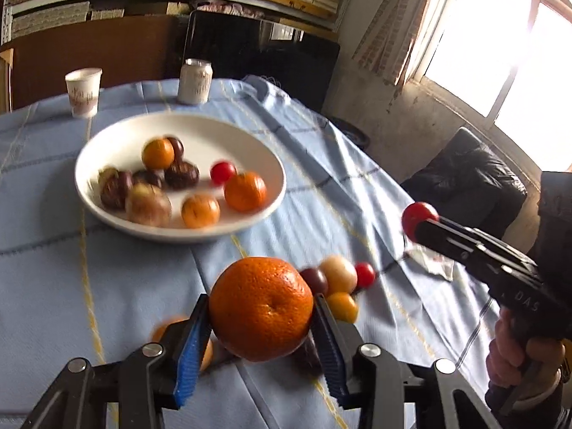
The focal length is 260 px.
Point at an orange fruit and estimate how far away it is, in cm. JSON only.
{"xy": [260, 304], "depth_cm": 9.7}
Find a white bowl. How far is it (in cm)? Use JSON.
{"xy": [208, 140], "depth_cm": 37.4}
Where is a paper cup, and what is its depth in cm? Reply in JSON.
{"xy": [81, 82], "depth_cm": 31.1}
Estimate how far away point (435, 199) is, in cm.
104.3
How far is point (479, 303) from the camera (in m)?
0.308
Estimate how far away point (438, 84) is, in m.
1.066
